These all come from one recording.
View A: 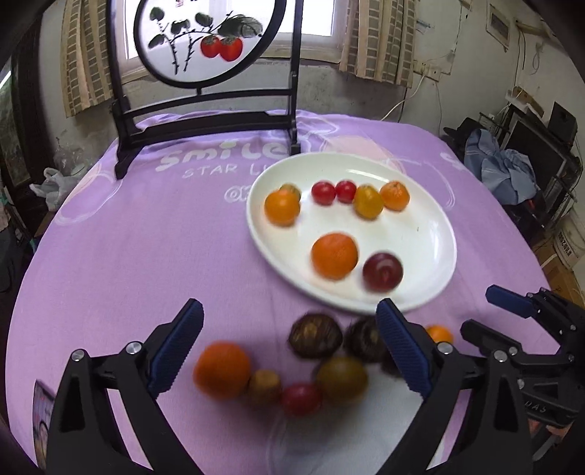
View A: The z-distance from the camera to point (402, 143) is 42.8 cm.
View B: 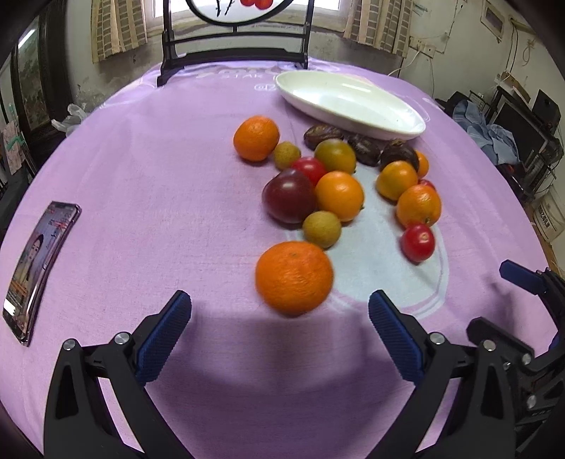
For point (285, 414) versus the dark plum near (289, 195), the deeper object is the dark plum near (289, 195).
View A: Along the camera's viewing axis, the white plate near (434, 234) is 25.0 cm out.
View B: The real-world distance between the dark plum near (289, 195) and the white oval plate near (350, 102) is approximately 29.7 cm.
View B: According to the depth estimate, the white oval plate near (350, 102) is 32.1 cm from the camera.
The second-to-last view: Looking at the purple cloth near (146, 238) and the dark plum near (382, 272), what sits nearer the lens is the dark plum.
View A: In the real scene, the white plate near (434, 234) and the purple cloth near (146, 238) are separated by 36.6 cm, point to point.
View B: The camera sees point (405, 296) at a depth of 13.5 cm.
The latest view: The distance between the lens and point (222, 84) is 33.0 cm.
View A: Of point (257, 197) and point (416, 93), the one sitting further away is point (416, 93).
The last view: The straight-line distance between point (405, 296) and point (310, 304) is 8.2 cm.
